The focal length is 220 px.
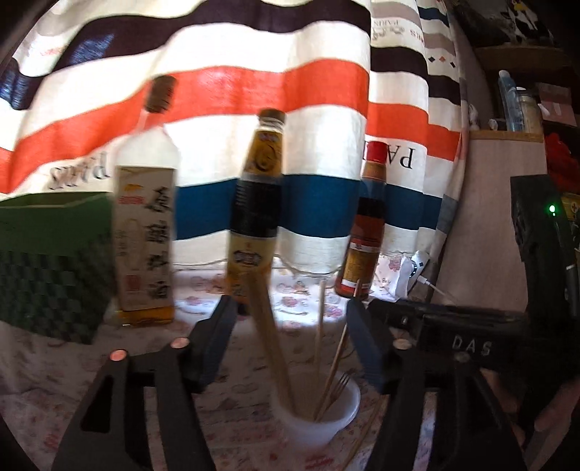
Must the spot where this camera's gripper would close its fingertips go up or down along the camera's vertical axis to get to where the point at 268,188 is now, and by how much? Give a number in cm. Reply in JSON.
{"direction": "up", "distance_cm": 9.2}

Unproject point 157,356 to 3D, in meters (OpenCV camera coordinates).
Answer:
(-0.051, 0.044, 0.067)

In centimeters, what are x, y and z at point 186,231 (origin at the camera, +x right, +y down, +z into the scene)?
(-12.1, -1.2, 24.5)

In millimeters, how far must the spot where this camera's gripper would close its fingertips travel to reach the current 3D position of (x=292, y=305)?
178

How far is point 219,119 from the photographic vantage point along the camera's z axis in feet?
0.698

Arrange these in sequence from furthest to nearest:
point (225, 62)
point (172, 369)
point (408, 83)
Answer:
point (408, 83) → point (225, 62) → point (172, 369)

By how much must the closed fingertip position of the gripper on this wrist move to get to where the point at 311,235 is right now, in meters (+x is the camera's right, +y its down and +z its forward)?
(0.024, -0.041, 0.101)

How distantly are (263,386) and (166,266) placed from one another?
19.8 cm

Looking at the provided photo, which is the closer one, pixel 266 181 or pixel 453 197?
pixel 266 181

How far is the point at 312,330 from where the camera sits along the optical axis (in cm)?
26.1

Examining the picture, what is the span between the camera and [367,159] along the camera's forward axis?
317 mm

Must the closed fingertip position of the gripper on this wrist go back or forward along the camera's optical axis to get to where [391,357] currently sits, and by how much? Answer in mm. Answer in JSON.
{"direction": "back", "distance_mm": 59}

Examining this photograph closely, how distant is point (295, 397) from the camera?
8.76 inches

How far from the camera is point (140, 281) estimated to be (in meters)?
0.177

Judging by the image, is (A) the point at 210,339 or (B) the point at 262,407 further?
(B) the point at 262,407

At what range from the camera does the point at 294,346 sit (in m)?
0.255

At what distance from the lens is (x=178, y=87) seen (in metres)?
0.178

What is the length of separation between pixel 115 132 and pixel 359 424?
505 mm

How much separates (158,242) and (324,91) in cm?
22.6

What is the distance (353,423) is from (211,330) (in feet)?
0.993

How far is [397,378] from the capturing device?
61mm

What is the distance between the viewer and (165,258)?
0.191 m

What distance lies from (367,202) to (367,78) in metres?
0.181

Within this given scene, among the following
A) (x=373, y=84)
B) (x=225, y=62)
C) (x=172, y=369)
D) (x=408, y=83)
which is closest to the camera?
(x=172, y=369)

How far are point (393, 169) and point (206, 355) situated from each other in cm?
34.9

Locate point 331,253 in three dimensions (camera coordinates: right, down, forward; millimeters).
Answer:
(47, 12, 240)

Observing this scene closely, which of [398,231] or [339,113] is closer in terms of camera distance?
[339,113]
